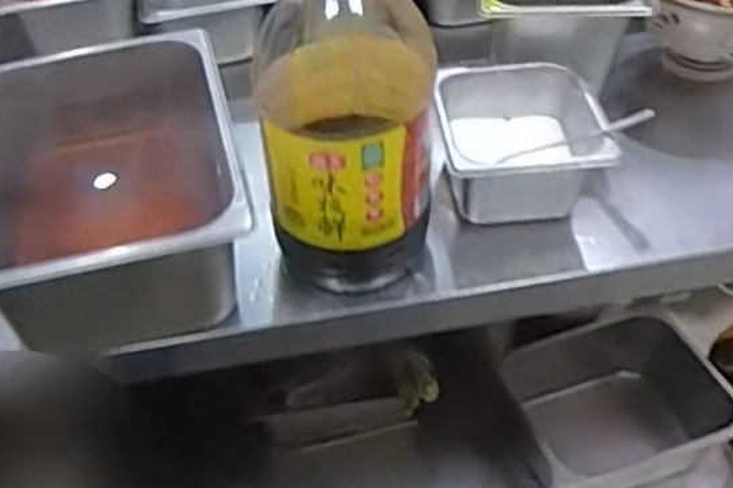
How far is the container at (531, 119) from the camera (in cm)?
85.1
